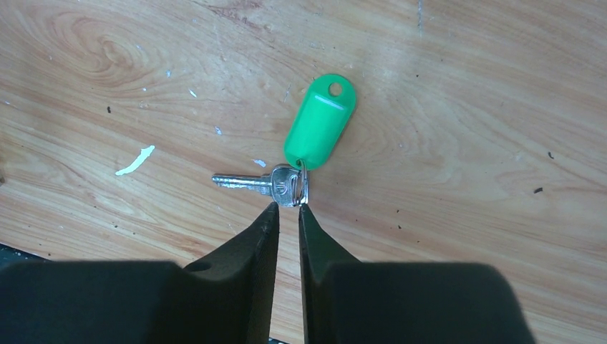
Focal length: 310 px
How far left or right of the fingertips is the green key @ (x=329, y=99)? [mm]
Right by 18 millimeters

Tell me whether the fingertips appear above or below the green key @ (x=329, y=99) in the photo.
Below

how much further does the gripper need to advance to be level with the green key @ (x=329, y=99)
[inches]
1.1 inches

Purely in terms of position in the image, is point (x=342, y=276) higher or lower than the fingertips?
Lower

